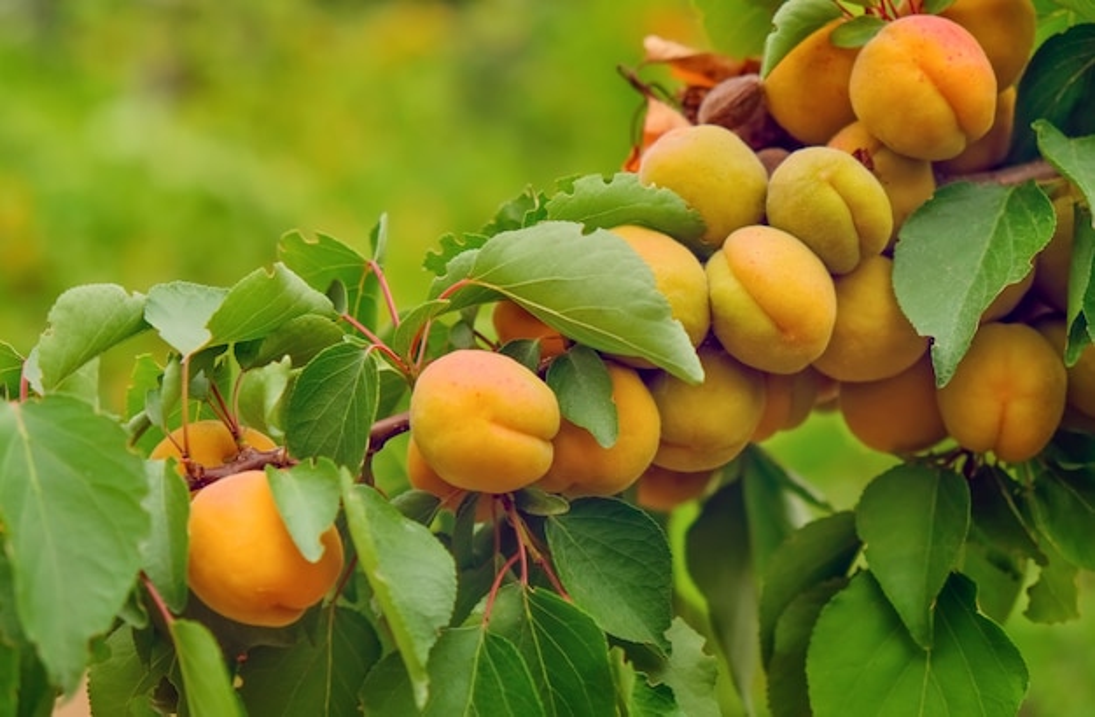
### Estimate which is larger: the apricot at [254, 555] or the green leaf at [579, 292]. Use a full sentence.
Judging true size, the larger of the apricot at [254, 555] and the green leaf at [579, 292] is the green leaf.

### Tell me the distance between the camera and the sunlit leaf at [403, 577]. Give it in meters. Use a full sentence.
Measured from the camera, the sunlit leaf at [403, 577] is 0.590 m away.

